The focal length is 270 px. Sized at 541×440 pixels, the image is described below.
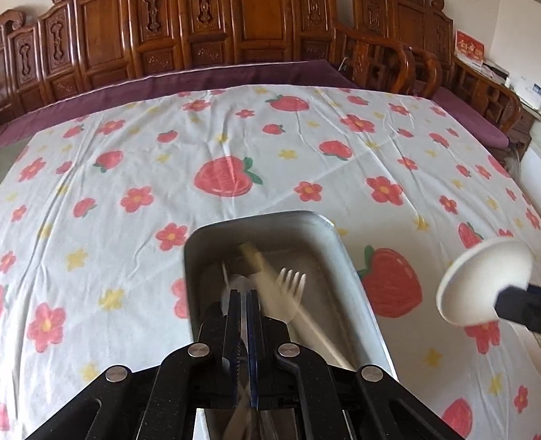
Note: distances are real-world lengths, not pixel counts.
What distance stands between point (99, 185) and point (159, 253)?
0.161 m

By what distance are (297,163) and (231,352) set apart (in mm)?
305

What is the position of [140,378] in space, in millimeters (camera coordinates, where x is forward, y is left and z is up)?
(63, 39, -48)

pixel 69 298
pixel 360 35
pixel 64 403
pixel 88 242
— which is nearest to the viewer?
pixel 64 403

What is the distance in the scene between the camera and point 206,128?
0.405m

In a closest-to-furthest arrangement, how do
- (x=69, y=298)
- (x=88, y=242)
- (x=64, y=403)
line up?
(x=64, y=403)
(x=69, y=298)
(x=88, y=242)

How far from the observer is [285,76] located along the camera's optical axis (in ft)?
2.929

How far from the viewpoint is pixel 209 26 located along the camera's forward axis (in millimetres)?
892

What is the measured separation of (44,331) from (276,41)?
4.076 ft

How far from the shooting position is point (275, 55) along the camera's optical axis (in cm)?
102.6

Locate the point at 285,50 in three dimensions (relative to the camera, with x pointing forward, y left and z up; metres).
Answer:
(1.015, -0.084, 0.761)

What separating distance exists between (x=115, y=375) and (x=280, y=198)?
0.265m

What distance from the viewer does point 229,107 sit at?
18.05 inches

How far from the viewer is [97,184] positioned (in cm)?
31.1

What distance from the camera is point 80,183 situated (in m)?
0.312

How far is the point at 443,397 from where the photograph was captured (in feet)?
0.533

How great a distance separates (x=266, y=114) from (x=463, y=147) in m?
0.440

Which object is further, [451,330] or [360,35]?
[360,35]

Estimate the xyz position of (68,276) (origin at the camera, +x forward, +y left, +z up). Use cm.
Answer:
(21.7, 21.4, -5.9)

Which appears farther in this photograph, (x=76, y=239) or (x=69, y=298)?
(x=76, y=239)

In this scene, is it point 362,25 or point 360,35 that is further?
point 362,25

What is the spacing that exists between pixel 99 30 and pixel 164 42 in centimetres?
32.7

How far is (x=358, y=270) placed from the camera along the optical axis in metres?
0.250
